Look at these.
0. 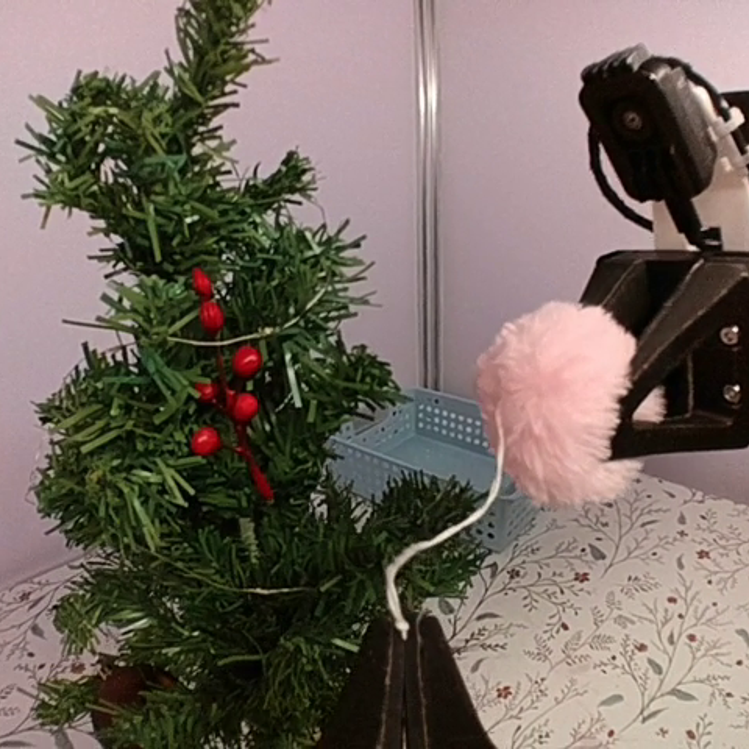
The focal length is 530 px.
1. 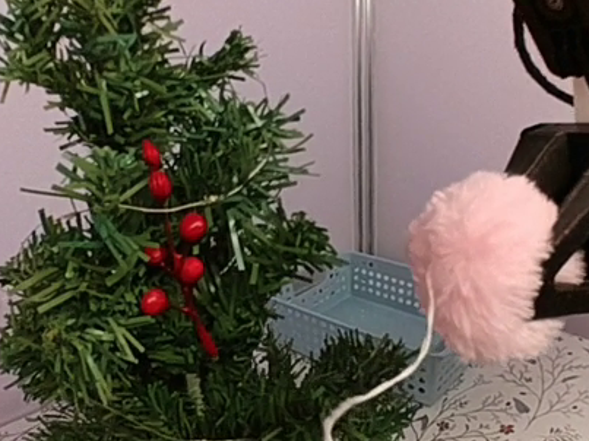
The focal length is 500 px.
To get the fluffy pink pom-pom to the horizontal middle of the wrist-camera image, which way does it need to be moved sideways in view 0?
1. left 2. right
1

